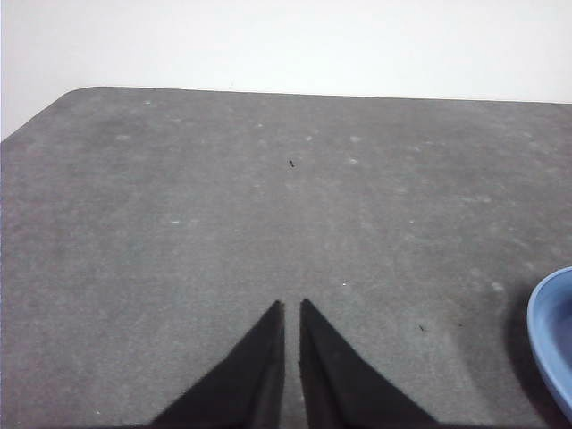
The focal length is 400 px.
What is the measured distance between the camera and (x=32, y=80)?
0.668m

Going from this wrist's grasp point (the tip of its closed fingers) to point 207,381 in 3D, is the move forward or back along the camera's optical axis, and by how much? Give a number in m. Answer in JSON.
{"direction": "back", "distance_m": 0.044}

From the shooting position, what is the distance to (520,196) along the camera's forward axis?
44.9 cm

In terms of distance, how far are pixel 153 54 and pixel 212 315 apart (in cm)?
53.6

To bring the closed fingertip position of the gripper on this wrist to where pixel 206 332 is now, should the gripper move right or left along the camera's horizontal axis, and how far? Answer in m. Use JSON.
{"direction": "left", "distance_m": 0.057}

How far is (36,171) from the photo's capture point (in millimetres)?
430

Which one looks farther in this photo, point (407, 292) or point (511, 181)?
point (511, 181)

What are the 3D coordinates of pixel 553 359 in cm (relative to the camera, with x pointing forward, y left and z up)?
(26.0, -16.6, -9.2)

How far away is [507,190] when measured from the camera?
0.457 meters

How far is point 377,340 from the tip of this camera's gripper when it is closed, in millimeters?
162

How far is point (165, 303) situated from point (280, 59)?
0.519 m

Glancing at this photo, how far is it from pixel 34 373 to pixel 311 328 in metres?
0.210

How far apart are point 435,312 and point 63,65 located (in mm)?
676

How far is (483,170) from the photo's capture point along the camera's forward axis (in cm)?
49.8

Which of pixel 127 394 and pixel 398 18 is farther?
pixel 398 18

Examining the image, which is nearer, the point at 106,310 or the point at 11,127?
the point at 106,310

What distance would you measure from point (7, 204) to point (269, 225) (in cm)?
24.1

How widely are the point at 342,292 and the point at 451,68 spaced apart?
575 millimetres

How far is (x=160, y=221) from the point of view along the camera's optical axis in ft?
1.203

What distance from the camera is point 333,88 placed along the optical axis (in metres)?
0.718

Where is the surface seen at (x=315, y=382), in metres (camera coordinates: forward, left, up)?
(0.090, -0.005, -0.037)

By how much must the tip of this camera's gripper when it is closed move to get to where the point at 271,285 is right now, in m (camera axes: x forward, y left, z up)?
(0.181, 0.017, -0.023)

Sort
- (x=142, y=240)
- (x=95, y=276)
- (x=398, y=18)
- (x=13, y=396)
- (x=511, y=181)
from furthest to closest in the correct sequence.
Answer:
(x=398, y=18) > (x=511, y=181) > (x=142, y=240) > (x=95, y=276) > (x=13, y=396)

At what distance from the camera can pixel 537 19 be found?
0.680 metres

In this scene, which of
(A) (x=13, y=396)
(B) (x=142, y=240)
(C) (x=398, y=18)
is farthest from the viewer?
(C) (x=398, y=18)

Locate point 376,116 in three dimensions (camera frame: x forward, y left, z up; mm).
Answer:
(643, -133, 156)

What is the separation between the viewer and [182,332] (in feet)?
0.860
